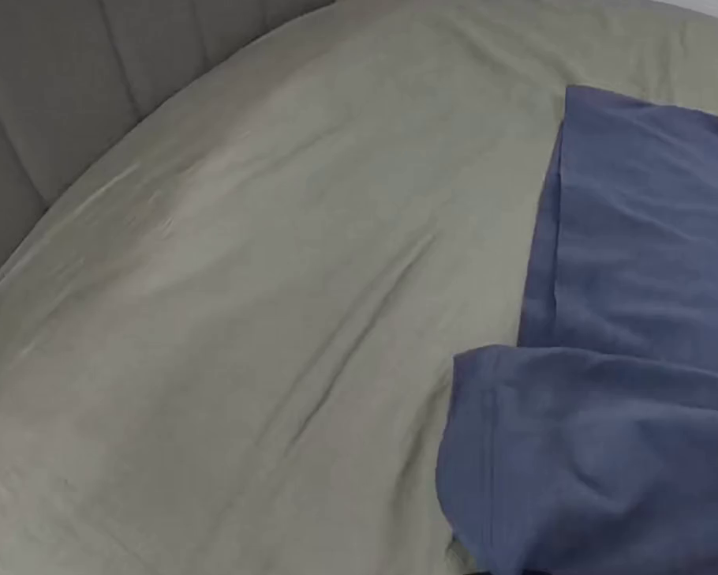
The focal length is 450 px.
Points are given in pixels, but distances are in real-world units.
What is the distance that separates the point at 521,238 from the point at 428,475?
13.0cm

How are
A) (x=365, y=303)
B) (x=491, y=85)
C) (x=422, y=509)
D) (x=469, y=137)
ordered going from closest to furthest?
1. (x=422, y=509)
2. (x=365, y=303)
3. (x=469, y=137)
4. (x=491, y=85)

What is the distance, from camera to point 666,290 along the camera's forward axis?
17.2cm

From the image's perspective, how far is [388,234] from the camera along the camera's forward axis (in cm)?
23.7

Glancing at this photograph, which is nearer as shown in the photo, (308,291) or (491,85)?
(308,291)

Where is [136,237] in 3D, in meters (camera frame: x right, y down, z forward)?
(-0.159, -0.041, 0.305)

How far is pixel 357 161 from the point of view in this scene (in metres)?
0.299

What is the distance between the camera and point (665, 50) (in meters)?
0.426

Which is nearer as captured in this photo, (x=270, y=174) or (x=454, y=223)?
(x=454, y=223)

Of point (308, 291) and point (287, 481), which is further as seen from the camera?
point (308, 291)

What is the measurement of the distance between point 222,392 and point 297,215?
0.386ft

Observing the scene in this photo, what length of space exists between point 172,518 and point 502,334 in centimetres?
15.3

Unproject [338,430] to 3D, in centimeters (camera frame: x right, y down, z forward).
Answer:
(-0.9, 5.3, 16.4)

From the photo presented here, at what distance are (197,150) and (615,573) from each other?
41.3 cm

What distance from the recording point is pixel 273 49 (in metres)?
0.590

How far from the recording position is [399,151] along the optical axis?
0.975 ft

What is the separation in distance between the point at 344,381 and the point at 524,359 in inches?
2.82

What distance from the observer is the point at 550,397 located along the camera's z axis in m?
0.147

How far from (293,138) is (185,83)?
352 mm

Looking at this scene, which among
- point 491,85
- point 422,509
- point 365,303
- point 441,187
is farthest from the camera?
point 491,85

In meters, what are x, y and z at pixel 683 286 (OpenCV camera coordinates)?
(0.147, -0.007, 0.171)

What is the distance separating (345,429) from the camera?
164mm

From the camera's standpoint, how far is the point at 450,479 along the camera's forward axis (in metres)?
0.136
